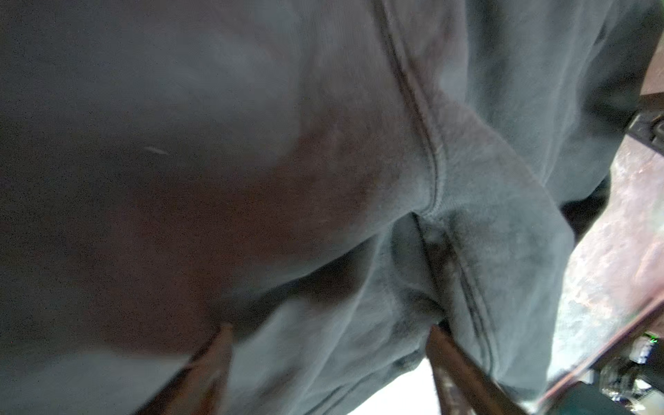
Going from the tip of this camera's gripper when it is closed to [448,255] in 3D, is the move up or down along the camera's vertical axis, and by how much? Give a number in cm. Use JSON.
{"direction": "up", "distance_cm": 2.8}

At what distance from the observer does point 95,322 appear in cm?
9.0

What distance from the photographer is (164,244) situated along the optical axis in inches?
3.74

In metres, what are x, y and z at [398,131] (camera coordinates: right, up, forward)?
(0.029, 0.029, 0.099)

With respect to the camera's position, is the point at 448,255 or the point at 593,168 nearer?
the point at 448,255

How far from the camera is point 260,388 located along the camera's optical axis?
0.381 ft

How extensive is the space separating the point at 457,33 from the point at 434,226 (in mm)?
81

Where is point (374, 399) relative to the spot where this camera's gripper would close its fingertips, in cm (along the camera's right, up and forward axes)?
(3.5, -8.7, 8.3)

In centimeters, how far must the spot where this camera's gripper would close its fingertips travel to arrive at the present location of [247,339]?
3.7

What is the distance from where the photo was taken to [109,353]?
90mm

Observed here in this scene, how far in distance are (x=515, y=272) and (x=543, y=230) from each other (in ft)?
0.073

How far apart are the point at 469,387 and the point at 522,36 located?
0.144 metres

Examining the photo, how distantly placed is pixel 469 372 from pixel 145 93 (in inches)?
5.56

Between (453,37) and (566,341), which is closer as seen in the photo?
(453,37)

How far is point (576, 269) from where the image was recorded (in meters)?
0.259

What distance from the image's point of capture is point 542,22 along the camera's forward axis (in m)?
0.116

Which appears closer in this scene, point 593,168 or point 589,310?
point 593,168

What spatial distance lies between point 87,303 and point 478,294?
0.553ft

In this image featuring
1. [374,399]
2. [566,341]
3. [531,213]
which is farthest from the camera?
[566,341]

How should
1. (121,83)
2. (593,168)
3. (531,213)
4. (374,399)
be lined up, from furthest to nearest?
(593,168) → (374,399) → (531,213) → (121,83)

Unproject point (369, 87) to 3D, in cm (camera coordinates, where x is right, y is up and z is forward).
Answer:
(1.7, 4.6, 9.7)

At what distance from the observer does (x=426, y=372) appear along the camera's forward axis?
8.3 cm

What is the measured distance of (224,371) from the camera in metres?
0.076

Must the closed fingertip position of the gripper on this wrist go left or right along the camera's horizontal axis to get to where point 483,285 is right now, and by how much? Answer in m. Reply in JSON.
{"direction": "right", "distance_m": 0.075}

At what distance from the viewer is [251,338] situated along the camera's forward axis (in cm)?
10.5

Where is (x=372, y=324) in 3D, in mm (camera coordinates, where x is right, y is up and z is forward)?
(25, -65, 137)
